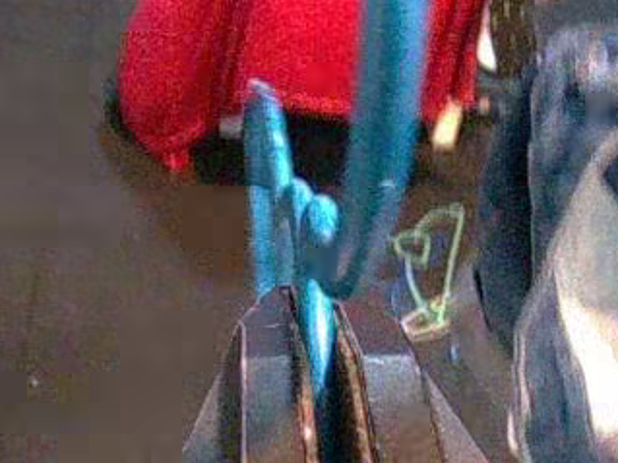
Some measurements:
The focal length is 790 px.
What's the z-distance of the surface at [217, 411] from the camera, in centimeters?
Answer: 7.9 cm
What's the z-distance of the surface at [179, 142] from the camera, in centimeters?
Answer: 147.3 cm
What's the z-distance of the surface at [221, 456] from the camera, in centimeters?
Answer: 7.3 cm
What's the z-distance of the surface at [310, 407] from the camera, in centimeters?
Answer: 7.7 cm
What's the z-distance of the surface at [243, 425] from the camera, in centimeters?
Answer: 7.4 cm
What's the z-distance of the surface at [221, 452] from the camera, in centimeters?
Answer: 7.4 cm
